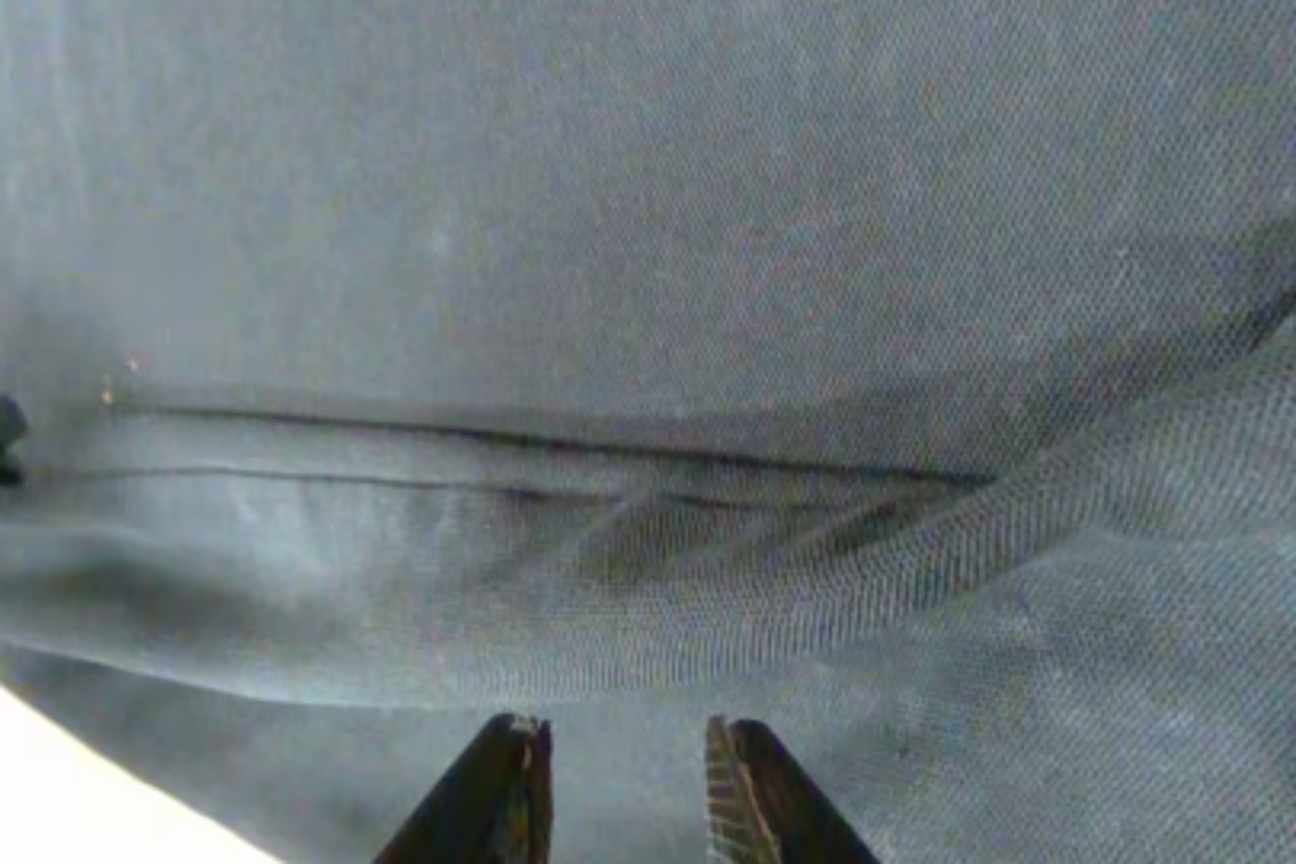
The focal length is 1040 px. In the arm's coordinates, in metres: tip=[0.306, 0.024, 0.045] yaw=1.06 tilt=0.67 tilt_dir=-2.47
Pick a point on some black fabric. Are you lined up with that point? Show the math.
Black fabric: at (833, 276)
Where the gripper would land, going straight down: (848, 600)
Gap right in the image ~ -0.008 m
Gap up in the image ~ 0.041 m
Image right, in the arm's axes = (cos(yaw), sin(yaw)) = (cos(1.06), sin(1.06)) = (0.489, 0.872)
Image up, in the arm's axes = (-sin(yaw), cos(yaw)) = (-0.872, 0.489)
Move = gap right * image right + gap up * image up = -0.008 * (0.489, 0.872) + 0.041 * (-0.872, 0.489) = (-0.040, 0.013) m
Goal = tip + move = (0.306, 0.024) + (-0.040, 0.013) = (0.266, 0.037) m
Distance to move = sqrt((-0.040)**2 + 0.013**2) = 0.042 m
Lined up (within 0.02 m)? 0.042 >= 0.02, so no
